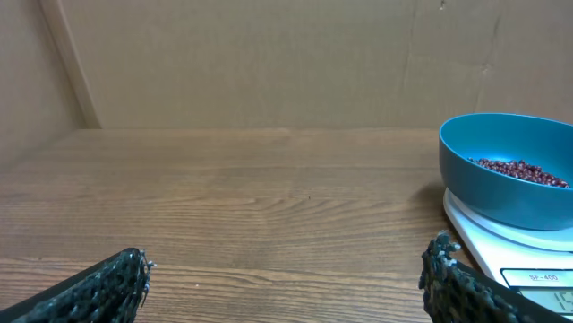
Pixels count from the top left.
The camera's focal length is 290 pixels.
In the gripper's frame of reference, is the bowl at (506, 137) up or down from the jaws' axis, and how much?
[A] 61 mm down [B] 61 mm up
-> A
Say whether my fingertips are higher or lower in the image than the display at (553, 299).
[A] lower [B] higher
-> B
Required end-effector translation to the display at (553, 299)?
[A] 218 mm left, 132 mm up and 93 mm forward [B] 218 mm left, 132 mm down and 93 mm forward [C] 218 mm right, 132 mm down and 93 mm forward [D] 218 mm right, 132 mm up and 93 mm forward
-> C
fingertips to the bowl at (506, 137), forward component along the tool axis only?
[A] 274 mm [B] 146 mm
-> A
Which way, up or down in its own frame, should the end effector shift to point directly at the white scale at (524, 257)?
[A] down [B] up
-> A
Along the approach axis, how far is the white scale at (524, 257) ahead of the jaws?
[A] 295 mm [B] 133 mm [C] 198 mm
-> B
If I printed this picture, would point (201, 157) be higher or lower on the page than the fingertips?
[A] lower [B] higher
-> B
